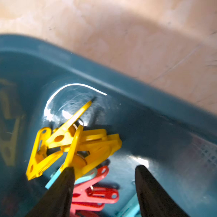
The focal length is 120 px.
Distance, please: fingertips to the yellow pins near (71, 148). 3 cm
